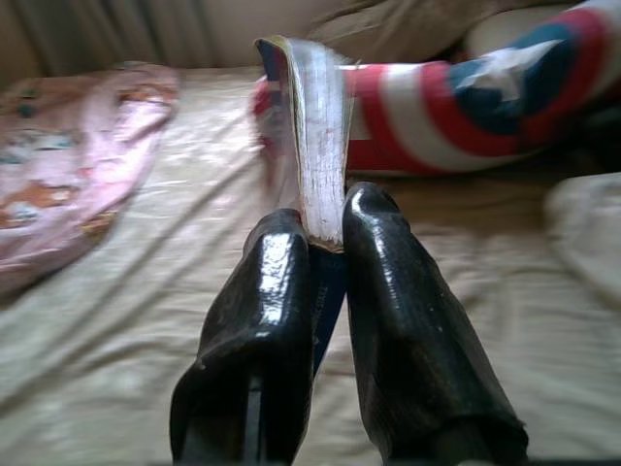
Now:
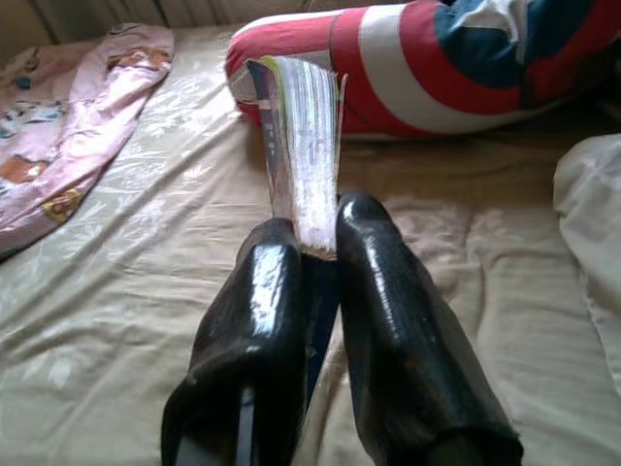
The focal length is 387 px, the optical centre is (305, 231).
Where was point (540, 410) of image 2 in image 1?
[571, 391]
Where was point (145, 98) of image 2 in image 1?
[160, 131]
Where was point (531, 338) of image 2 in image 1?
[551, 336]
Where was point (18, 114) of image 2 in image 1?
[29, 141]
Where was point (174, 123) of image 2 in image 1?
[193, 155]
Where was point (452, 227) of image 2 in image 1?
[470, 249]
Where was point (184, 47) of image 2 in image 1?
[189, 85]
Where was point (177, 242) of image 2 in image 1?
[219, 263]
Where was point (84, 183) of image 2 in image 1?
[118, 207]
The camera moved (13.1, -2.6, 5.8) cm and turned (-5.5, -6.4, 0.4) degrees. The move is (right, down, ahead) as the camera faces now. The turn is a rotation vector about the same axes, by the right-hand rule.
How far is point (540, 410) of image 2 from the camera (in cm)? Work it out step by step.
Match in image 1: (571, 391)
Lens distortion: small
Corrected for the turn = (571, 391) rotated by (5.5, 6.4, -0.4) degrees = (630, 359)
Parallax in x = 630 - 540 = 90 px
Pixels from centre = 630 - 305 = 325 px
Depth = (focal length × move right - pixels from centre × move ahead) / parallax = (387 × 13.1 - 325 × 5.8) / 90 = (5069.7 - 1885) / 90 = 3184.7 / 90 = 35.4 cm
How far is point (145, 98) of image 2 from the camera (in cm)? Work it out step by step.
Match in image 1: (160, 131)
Lens distortion: small
Corrected for the turn = (160, 131) rotated by (5.5, 6.4, -0.4) degrees = (203, 95)
Parallax in x = 203 - 145 = 58 px
Pixels from centre = 203 - 305 = -102 px
Depth = (focal length × move right - pixels from centre × move ahead) / parallax = (387 × 13.1 - (-102) × 5.8) / 58 = (5069.7 - (-591.6)) / 58 = 5661.3 / 58 = 97.6 cm
